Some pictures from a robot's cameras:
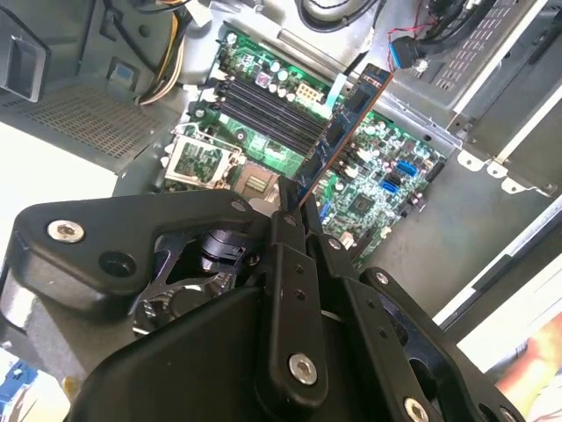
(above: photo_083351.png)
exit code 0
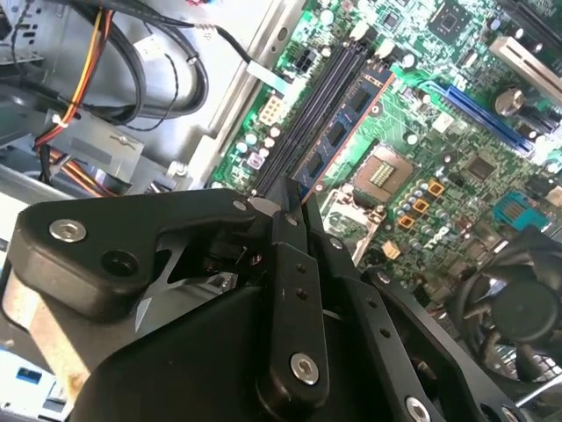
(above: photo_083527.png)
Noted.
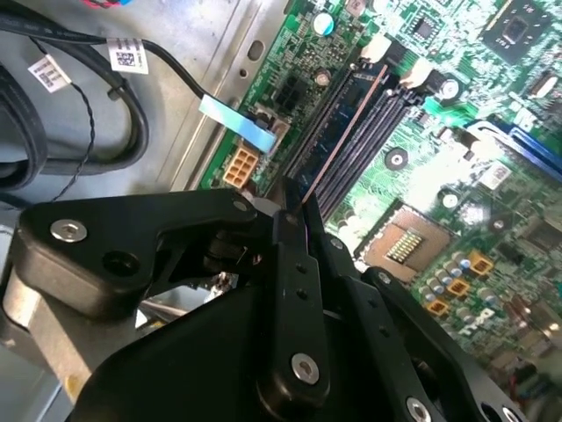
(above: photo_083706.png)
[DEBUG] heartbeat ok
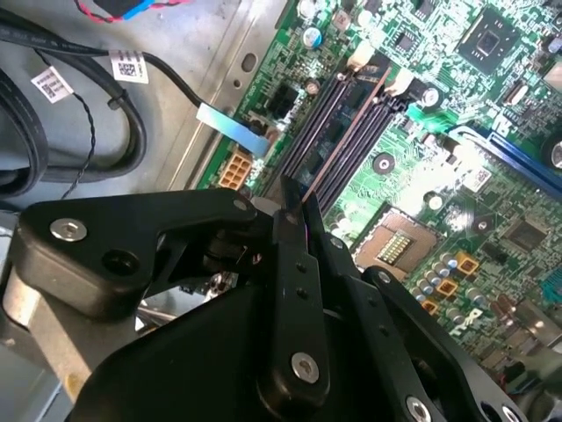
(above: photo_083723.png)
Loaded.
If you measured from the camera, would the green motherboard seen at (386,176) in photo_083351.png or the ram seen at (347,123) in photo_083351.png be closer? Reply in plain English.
The ram, it seems.
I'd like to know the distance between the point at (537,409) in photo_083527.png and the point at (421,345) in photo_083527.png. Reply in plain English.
Around 18.6 centimetres.
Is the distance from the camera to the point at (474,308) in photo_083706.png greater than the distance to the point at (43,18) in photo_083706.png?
Yes.
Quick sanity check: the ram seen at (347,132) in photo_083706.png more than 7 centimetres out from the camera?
Yes.
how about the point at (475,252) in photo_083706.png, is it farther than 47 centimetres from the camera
No.
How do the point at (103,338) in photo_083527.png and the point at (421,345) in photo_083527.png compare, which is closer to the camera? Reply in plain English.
The nearer one is the point at (103,338) in photo_083527.png.
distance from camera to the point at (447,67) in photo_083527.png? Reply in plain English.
It's roughly 24.6 centimetres from the lens.
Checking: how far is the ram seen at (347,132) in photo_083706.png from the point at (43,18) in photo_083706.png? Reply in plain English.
Around 13.4 centimetres, point to point.
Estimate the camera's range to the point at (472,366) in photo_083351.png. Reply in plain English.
9.0 centimetres or so.
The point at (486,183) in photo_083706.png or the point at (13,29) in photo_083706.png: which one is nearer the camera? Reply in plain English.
Closer: the point at (13,29) in photo_083706.png
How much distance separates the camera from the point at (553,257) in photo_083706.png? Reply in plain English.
Looks like 20.6 centimetres.
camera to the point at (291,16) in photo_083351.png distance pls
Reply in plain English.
Depth: 30.0 centimetres.
